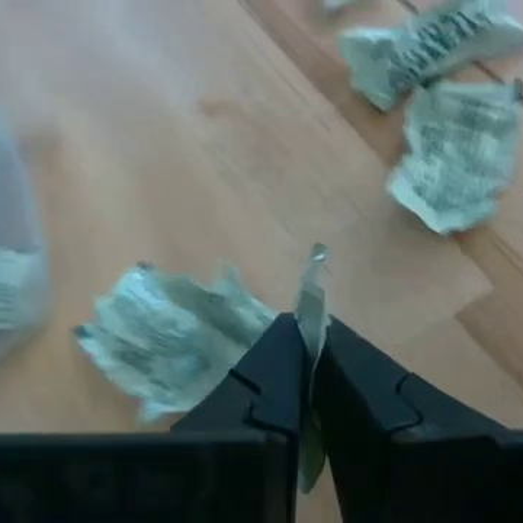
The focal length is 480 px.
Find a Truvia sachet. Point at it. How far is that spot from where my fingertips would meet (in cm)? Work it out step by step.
Where the fingertips would meet: pixel (318, 340), depth ≈ 10.9 cm
Truvia sachet: pixel (467, 31), depth ≈ 14.2 cm
Ahead = object depth − fingertip depth = 14.2 − 10.9 = 3.3 cm
Right of the fingertips ≈ 4.8 cm
Down from the fingertips ≈ -8.7 cm
Straight-line distance = √(ahead² + right² + down²) = √(3.3² + 4.8² + (-8.7)²) = 10.5 cm
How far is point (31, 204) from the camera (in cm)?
17.6
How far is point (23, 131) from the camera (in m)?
0.193
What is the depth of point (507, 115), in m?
0.137
